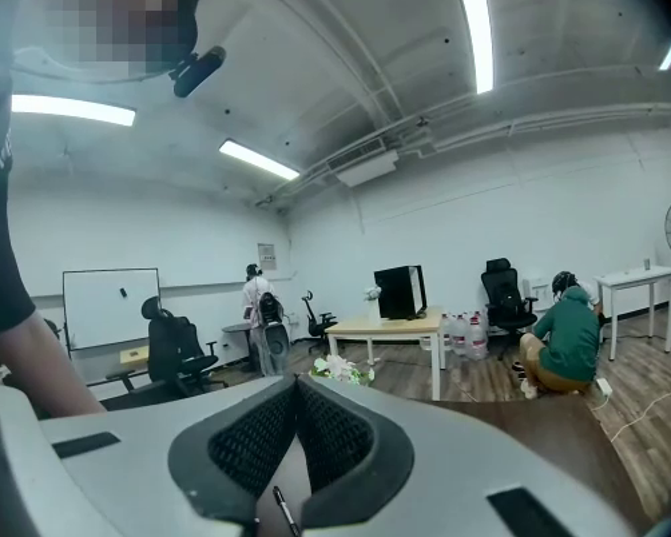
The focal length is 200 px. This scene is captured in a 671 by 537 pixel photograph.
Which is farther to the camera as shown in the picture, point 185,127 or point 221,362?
point 221,362

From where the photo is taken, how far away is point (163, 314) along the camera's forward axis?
1142 mm

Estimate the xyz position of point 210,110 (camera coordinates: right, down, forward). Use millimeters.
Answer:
(-1444, -2013, 1833)

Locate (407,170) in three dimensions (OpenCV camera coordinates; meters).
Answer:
(1.259, -1.672, 3.294)

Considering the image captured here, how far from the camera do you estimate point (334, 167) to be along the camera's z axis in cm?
306.1

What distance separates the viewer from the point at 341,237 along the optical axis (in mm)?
3978

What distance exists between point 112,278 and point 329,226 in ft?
12.279

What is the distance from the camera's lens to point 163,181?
7.728 ft

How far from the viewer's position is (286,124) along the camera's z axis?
2.547m

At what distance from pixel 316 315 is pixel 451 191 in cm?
343.1

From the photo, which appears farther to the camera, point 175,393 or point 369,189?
point 369,189

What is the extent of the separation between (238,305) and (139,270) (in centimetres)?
179.2

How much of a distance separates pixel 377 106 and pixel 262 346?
140.10 inches

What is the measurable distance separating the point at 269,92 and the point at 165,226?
2404 mm

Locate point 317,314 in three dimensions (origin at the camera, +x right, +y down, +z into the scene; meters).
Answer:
(-0.376, 0.997, 4.270)

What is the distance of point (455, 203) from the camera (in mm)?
2924

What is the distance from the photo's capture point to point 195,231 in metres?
2.803

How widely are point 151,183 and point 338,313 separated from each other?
13.351 feet

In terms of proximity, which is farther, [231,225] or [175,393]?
[231,225]

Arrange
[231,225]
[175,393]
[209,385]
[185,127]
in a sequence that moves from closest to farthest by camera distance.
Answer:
[175,393], [185,127], [209,385], [231,225]

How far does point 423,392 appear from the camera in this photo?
179.2 centimetres

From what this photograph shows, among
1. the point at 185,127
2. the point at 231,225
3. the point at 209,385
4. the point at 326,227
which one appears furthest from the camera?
the point at 326,227

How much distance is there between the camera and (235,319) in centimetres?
323.8
